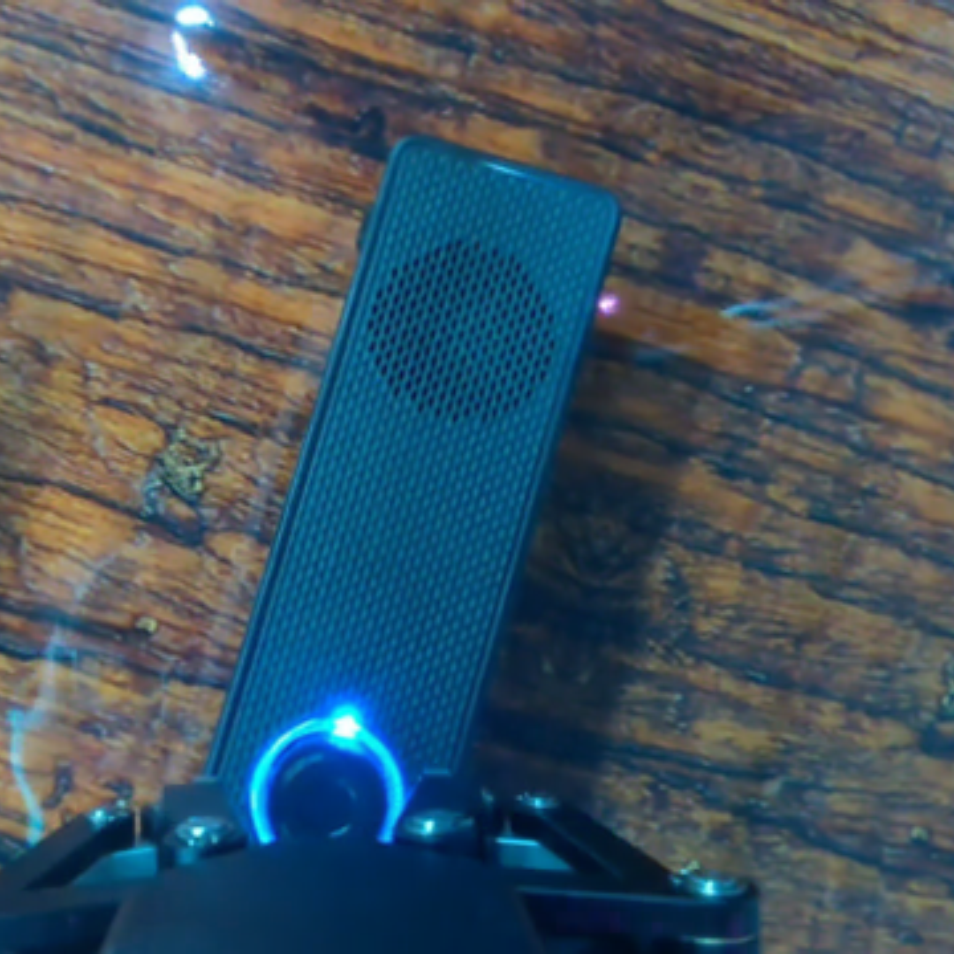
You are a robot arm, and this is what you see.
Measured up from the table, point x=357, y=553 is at 5.7 cm.
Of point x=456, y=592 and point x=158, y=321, point x=456, y=592 is higher.
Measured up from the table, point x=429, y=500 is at 5.9 cm.
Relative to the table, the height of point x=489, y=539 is 6.2 cm.
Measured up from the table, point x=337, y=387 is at 5.5 cm.
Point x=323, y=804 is 6.5 cm above the table.
